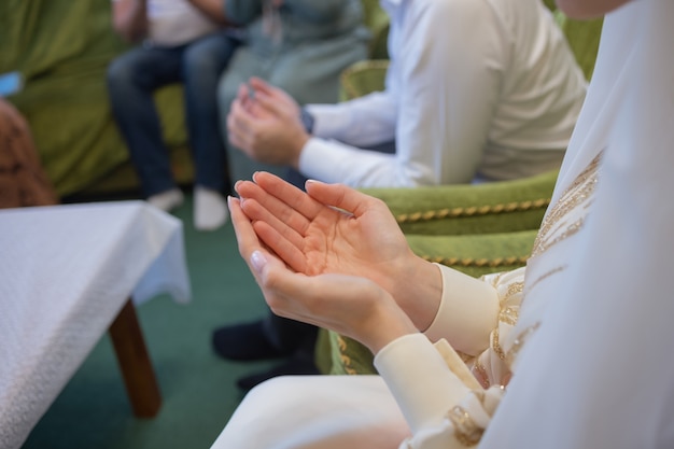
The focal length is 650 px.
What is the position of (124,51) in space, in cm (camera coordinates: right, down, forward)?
(-86, -70, 261)

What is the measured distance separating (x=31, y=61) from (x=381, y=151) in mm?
1628

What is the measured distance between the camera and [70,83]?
7.95 ft

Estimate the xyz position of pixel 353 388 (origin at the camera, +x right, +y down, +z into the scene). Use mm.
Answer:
(19, 191, 752)

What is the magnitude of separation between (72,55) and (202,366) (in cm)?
152

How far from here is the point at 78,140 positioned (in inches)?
92.4

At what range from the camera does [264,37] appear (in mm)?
2262

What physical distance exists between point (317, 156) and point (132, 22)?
1.40 metres

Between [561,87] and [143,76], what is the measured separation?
1.65 m

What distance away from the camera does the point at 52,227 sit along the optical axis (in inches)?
48.3

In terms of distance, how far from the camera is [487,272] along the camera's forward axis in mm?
934

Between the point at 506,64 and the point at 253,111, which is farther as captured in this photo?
the point at 253,111

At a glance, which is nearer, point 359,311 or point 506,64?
point 359,311

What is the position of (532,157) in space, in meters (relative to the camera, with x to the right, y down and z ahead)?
(0.37, -0.13, 1.21)

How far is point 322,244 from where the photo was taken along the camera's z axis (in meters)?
0.78

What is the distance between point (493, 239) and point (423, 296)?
27 centimetres

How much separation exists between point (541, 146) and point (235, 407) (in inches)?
34.0

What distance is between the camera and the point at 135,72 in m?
2.33

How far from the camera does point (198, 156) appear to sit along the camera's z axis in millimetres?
2367

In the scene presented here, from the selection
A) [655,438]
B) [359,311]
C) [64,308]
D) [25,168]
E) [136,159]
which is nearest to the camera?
[655,438]

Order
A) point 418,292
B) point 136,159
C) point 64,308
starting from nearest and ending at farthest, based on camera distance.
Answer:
1. point 418,292
2. point 64,308
3. point 136,159

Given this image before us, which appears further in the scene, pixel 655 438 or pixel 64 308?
pixel 64 308

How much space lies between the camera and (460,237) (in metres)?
0.99
